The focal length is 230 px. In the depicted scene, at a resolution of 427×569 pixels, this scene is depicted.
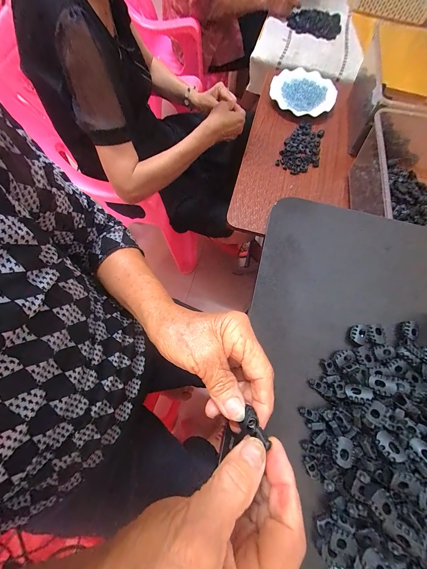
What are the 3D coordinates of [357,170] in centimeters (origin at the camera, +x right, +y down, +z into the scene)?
(33.7, -26.7, 53.7)

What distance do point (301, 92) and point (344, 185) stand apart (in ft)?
1.04

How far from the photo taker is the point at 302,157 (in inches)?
23.52

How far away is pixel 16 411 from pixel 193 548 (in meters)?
0.16

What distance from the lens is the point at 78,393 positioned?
23.5 centimetres

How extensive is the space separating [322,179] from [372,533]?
63.0cm

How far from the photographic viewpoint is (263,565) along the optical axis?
0.11 metres

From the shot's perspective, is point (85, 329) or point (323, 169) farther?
point (323, 169)

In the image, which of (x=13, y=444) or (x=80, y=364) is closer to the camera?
(x=13, y=444)

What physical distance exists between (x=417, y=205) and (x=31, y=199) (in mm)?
697

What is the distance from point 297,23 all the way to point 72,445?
1396mm

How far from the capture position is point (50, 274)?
0.20 meters

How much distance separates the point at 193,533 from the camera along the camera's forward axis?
11.3 cm

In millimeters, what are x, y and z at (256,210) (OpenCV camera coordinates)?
(105, -181, 556)

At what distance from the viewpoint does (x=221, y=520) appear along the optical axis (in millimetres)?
118

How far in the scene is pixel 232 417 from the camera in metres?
0.17

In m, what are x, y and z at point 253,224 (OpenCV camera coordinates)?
(0.093, -0.139, 0.531)

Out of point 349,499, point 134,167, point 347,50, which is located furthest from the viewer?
point 347,50

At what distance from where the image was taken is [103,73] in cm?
41.2

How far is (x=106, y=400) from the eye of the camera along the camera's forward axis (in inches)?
10.43

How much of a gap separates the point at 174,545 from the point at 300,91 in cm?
89.4

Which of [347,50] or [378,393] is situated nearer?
[378,393]

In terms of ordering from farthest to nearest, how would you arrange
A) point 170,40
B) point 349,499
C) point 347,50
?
point 170,40
point 347,50
point 349,499
